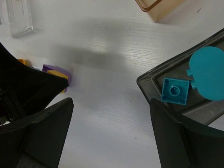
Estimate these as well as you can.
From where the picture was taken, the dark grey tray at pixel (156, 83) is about 22.5 cm away.
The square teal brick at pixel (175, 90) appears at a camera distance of 19.9 cm.
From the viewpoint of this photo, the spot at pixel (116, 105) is 26.1 cm away.
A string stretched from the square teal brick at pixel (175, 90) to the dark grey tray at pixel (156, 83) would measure 3.3 cm.
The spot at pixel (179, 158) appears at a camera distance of 7.9 cm.
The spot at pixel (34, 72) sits 17.4 cm from the camera.
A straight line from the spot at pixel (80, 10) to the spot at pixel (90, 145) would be 25.0 cm long.
